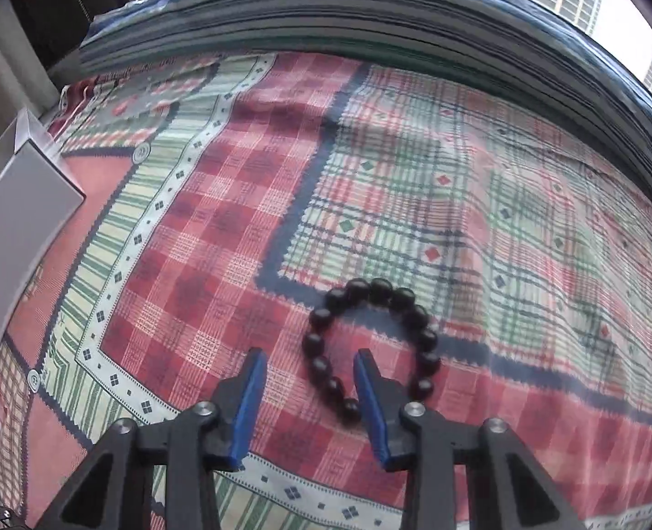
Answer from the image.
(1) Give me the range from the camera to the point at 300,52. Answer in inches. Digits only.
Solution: 9.8
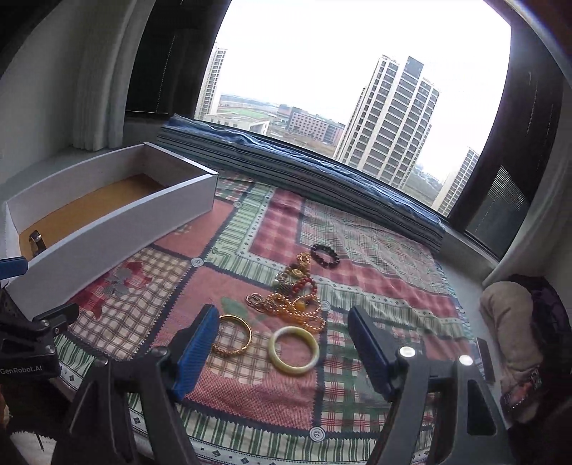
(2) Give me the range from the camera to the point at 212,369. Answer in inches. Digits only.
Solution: 9.6
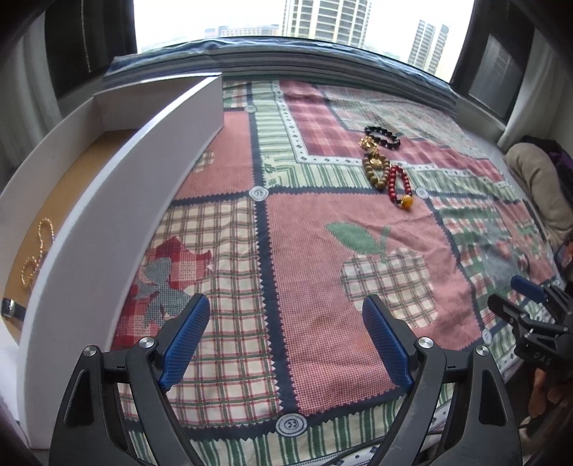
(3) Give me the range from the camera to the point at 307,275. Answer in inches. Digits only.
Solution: 8.1
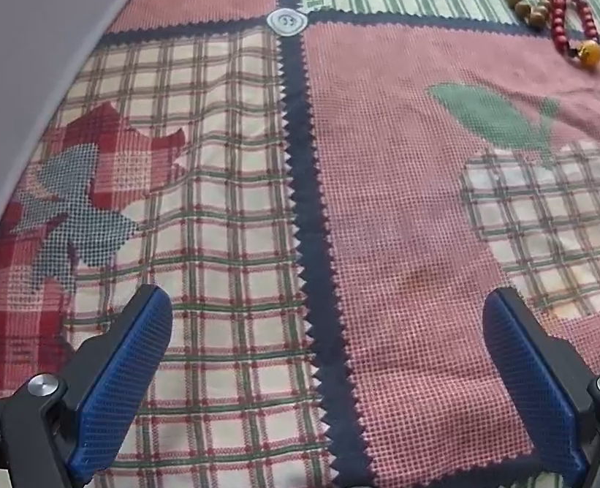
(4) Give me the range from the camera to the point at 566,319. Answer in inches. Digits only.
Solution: 6.5
